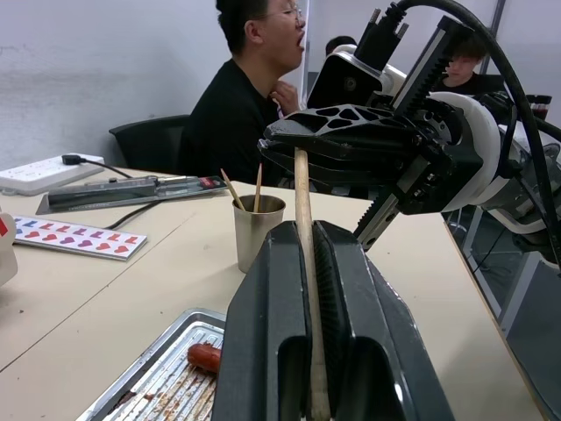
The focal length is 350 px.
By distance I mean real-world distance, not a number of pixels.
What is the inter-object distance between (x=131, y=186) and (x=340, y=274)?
1.993 feet

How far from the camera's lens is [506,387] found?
0.930ft

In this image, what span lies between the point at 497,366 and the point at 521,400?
3.4cm

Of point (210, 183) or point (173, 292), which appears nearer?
point (173, 292)

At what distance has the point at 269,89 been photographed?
0.958m

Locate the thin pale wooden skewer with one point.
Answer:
[308,254]

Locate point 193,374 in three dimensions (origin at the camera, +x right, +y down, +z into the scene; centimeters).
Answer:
(-6.7, 12.7, 27.0)

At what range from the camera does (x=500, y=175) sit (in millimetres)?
193

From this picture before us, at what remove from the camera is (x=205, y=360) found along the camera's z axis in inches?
10.63

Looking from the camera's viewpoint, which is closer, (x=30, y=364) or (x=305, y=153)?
(x=305, y=153)

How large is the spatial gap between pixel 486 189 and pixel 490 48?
0.077 m

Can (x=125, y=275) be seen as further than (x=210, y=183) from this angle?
No

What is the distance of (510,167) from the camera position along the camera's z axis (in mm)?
192

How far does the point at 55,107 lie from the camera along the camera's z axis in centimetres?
73.6

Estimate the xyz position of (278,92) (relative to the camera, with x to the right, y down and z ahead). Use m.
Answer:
(0.000, -0.339, 0.970)

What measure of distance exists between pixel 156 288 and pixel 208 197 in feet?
1.005

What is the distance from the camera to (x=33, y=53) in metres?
0.692

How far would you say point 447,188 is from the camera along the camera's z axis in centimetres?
16.9
